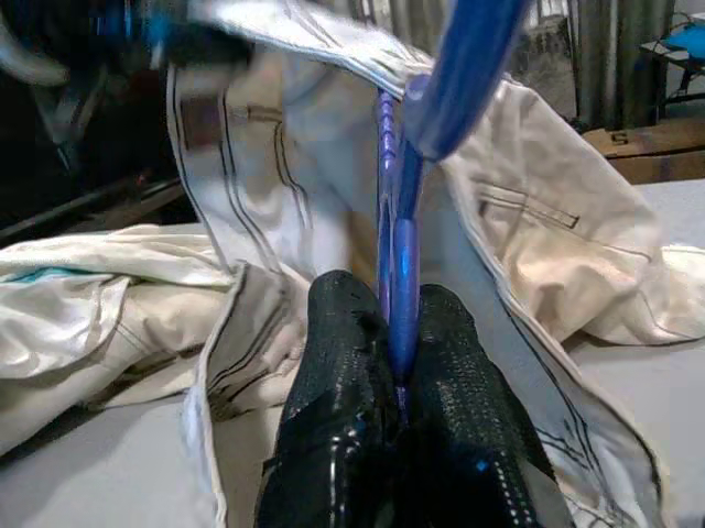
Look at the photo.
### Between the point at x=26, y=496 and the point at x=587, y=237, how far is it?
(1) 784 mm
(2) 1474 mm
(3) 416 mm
3

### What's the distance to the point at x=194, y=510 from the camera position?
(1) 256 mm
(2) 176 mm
1

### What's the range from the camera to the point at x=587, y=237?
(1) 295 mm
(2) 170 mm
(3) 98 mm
1

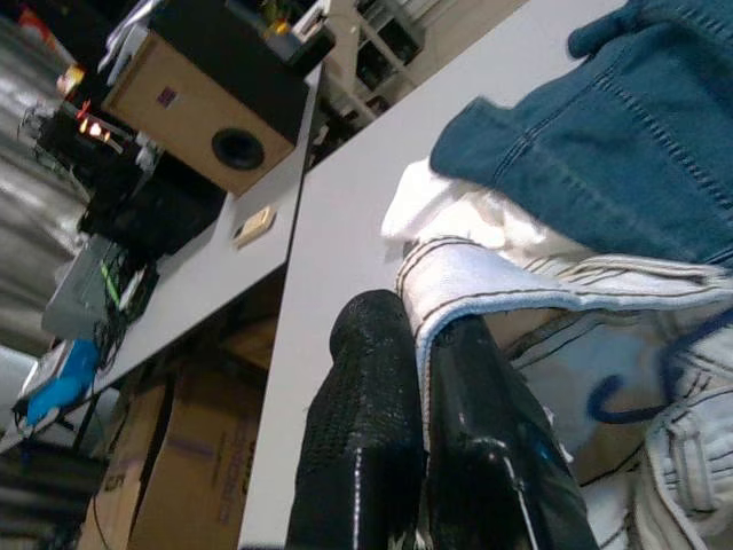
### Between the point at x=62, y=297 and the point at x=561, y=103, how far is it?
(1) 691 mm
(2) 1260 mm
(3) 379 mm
2

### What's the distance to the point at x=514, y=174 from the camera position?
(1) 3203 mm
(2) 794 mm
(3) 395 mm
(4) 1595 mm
3

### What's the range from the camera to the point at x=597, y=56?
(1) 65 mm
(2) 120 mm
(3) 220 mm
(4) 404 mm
4

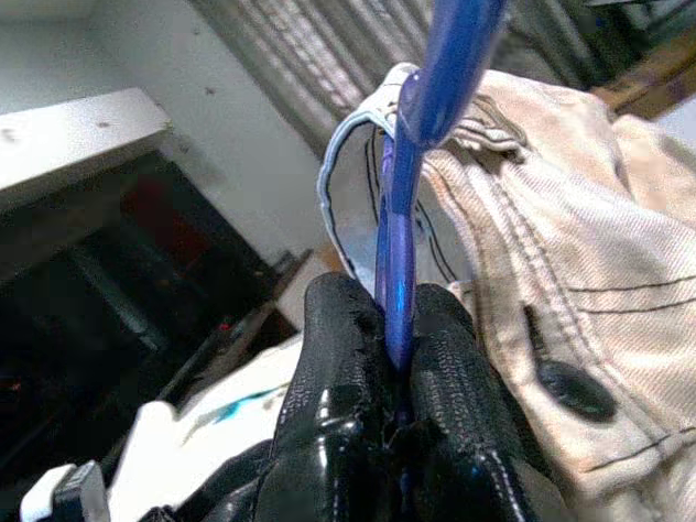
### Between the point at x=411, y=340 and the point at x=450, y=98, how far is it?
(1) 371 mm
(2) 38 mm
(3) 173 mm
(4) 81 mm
2

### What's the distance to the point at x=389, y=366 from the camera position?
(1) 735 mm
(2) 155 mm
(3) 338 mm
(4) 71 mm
4

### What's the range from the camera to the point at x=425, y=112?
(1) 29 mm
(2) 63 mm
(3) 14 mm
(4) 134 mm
2

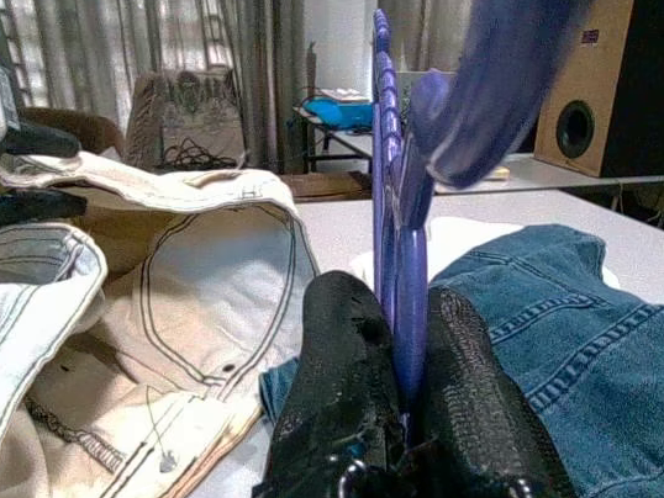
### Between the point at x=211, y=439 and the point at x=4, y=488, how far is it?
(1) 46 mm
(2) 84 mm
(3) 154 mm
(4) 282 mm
2

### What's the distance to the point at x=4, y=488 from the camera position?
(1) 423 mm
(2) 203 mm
2

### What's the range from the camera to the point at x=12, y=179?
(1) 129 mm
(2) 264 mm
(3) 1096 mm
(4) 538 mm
2

